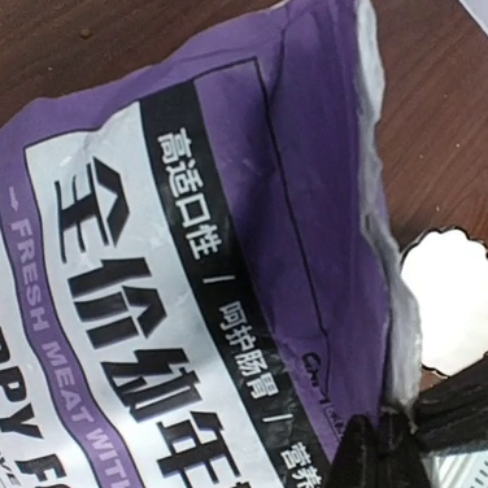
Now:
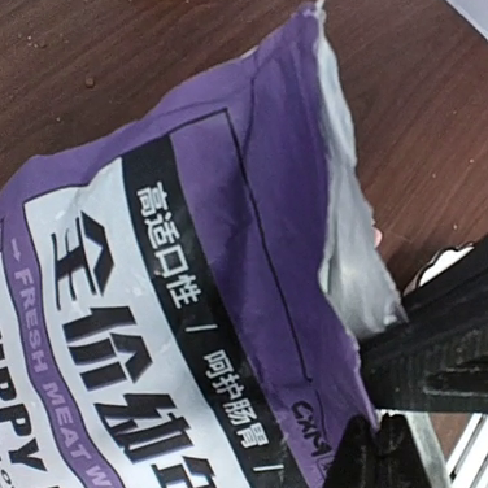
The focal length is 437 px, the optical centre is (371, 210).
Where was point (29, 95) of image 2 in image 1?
[21, 41]
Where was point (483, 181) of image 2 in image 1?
[467, 166]
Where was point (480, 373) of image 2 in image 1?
moved
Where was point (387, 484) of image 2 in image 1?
on the gripper
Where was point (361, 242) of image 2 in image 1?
moved
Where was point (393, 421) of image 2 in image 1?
on the gripper
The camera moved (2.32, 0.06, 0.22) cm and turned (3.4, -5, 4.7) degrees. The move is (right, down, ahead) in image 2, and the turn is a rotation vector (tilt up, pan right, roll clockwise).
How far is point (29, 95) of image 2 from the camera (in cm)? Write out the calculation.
In image 1: (21, 41)
Lens distortion: too large to triangulate
Depth by eye ≈ 29.0 cm
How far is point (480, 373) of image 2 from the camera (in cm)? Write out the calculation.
In image 1: it moved, so can't triangulate
Depth by eye ≈ 9.7 cm
